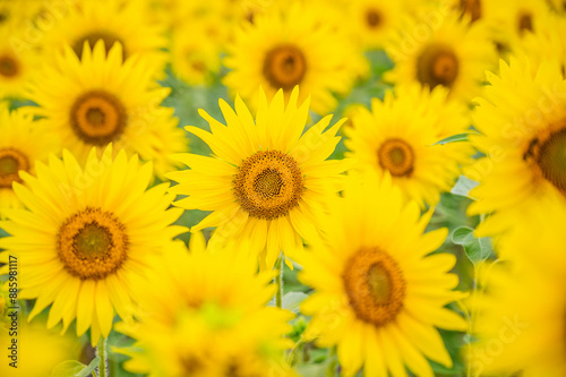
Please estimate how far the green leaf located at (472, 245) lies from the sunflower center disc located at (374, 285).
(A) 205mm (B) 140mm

(B) 140mm

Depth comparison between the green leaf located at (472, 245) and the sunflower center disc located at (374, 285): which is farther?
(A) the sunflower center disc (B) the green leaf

(B) the green leaf

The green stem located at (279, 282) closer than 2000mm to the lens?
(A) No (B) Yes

(B) Yes

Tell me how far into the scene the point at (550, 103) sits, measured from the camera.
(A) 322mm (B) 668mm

(B) 668mm

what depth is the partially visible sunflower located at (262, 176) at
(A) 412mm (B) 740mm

(B) 740mm

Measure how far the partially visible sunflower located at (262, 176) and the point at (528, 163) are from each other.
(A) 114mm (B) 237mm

(B) 237mm

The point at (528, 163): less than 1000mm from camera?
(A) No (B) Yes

(B) Yes

